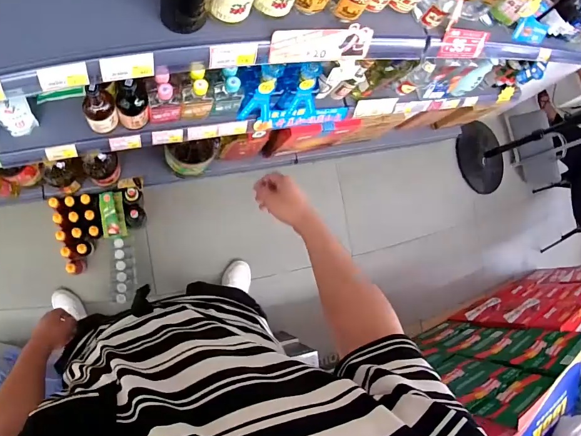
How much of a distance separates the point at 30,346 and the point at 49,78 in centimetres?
40.3

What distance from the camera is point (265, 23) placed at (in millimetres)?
522

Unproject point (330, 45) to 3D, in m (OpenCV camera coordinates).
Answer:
(0.077, -0.270, 0.574)

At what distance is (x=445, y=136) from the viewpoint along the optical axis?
5.417 ft

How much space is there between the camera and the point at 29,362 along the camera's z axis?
0.432 meters

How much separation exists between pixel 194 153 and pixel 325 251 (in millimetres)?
583

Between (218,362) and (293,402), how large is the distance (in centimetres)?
9.3

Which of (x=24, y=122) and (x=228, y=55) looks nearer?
(x=228, y=55)

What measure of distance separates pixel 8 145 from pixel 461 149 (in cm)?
188.3

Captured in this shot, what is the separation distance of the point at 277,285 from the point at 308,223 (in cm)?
104.8

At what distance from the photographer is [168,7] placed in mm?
435

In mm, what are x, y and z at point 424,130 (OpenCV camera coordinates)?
(606, -352, 1586)

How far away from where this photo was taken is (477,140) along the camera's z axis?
6.009 feet

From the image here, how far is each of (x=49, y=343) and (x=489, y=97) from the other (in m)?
1.461

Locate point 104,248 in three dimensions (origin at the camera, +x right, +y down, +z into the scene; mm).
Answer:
(-625, 117, 1202)

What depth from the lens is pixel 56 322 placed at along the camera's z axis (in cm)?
55.2

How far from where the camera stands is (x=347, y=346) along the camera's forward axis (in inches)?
19.38

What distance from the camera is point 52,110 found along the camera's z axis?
733 mm

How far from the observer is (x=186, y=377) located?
30.4 cm
